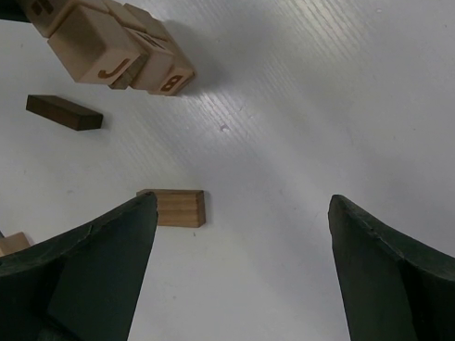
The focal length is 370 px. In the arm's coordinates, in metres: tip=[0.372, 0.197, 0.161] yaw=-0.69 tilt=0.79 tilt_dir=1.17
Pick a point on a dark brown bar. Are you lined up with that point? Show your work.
Dark brown bar: pixel (69, 114)
Going straight down, the gripper lands at: (301, 156)
Error right in the picture: about -0.196 m
Error up in the picture: about 0.034 m
Picture right, in the arm's axes = (cos(yaw), sin(yaw)) = (cos(-0.69), sin(-0.69)) = (0.771, -0.637)
Picture up, in the arm's axes = (-sin(yaw), cos(yaw)) = (0.637, 0.771)
Move = error right * picture right + error up * picture up = -0.196 * (0.771, -0.637) + 0.034 * (0.637, 0.771) = (-0.129, 0.151) m
Target = tip + move = (0.372, 0.197) + (-0.129, 0.151) = (0.243, 0.348) m
Length of the move = sqrt((-0.129)^2 + 0.151^2) = 0.199 m
Lined up (within 0.02 m)? 0.199 >= 0.02, so no
